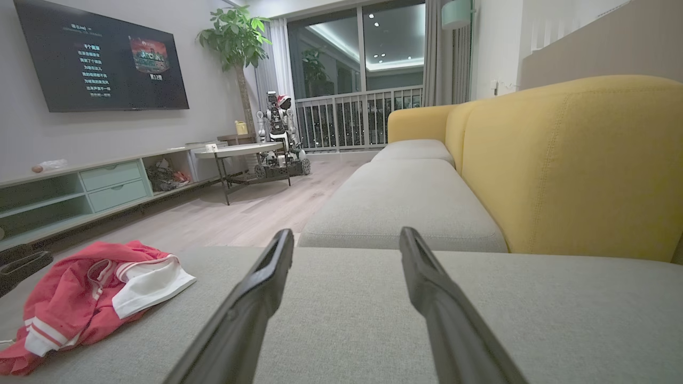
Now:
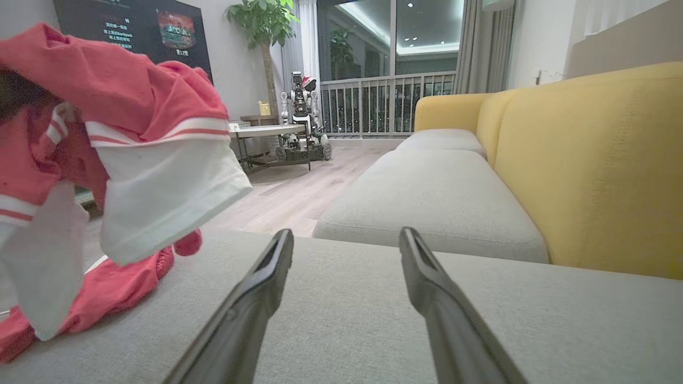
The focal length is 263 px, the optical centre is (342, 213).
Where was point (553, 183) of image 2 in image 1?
[506, 184]
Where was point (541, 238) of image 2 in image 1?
[500, 231]
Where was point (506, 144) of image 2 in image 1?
[469, 152]
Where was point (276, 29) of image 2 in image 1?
[249, 51]
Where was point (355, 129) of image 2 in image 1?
[332, 143]
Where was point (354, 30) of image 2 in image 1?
[324, 50]
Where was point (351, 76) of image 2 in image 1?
[325, 93]
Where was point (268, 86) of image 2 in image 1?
[243, 106]
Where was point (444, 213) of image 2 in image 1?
[415, 217]
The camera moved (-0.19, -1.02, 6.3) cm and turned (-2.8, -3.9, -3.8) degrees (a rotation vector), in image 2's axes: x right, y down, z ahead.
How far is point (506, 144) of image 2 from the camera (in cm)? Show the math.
Match in image 1: (469, 152)
Lens distortion: small
Without the rotation = (469, 152) rotated by (2.8, 3.9, 3.8) degrees = (498, 145)
Disparity in x = 498 - 506 = -8 px, too small to triangulate
Depth ~ 119.4 cm
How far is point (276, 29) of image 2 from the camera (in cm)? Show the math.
Match in image 1: (249, 51)
Lens distortion: small
Without the rotation = (249, 51) rotated by (2.8, 3.9, 3.8) degrees = (277, 31)
Disparity in y = 31 - 29 = 2 px, too small to triangulate
Depth ~ 308.0 cm
